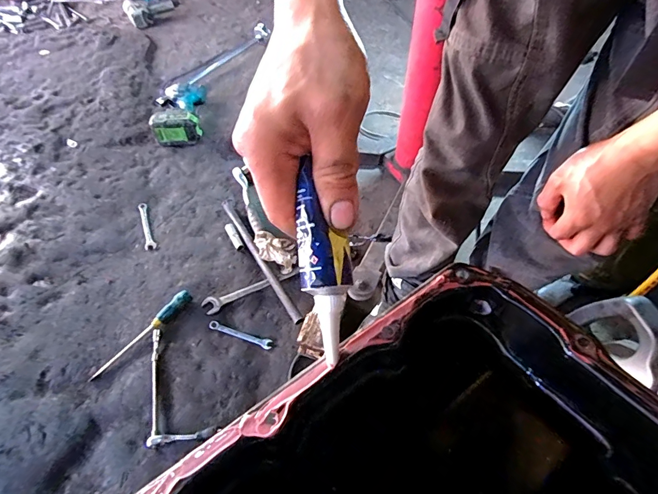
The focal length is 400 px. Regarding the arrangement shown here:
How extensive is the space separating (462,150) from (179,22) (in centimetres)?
180.2

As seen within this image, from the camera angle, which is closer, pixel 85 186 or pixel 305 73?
pixel 305 73

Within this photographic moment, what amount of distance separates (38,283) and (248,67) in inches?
42.79

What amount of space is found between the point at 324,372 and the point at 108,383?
727mm

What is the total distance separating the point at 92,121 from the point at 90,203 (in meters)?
0.389

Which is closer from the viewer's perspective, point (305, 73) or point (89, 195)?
point (305, 73)

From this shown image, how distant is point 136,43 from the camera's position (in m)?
1.662

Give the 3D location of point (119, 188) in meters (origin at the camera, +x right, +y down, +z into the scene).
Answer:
(-0.585, -0.164, 1.108)

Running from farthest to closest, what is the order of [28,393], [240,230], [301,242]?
1. [240,230]
2. [28,393]
3. [301,242]

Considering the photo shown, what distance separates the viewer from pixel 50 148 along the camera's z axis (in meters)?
1.186

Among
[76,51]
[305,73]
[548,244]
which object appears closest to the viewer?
[305,73]

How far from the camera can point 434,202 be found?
0.544 m

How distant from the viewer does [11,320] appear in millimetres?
833

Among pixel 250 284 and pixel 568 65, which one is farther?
pixel 250 284

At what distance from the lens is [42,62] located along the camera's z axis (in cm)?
150.3

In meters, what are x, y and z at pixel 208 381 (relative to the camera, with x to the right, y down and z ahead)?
(-0.237, 0.264, 0.778)

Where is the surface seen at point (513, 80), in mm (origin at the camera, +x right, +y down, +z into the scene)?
(193, -175, 417)

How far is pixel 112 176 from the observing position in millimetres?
1137

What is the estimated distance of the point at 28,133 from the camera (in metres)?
1.218

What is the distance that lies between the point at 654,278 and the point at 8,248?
1.316 m

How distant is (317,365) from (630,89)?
373 millimetres

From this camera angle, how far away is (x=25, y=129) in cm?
123.2

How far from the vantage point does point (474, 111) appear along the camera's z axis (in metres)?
0.443
